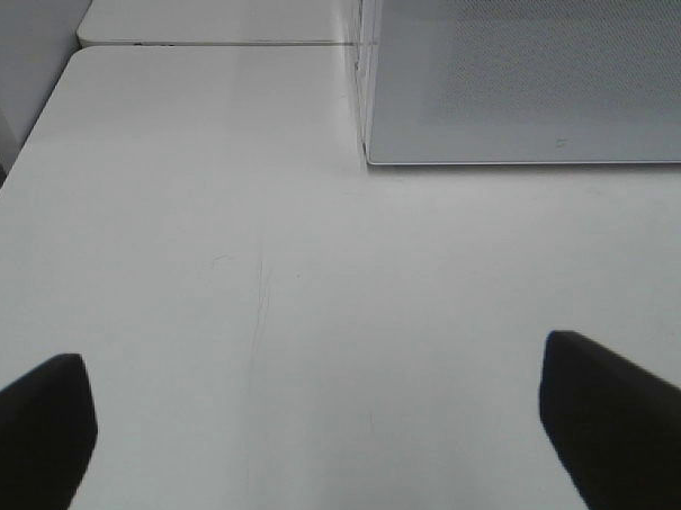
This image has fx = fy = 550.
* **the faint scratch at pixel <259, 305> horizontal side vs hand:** left
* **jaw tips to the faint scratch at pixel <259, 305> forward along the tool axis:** 29 cm
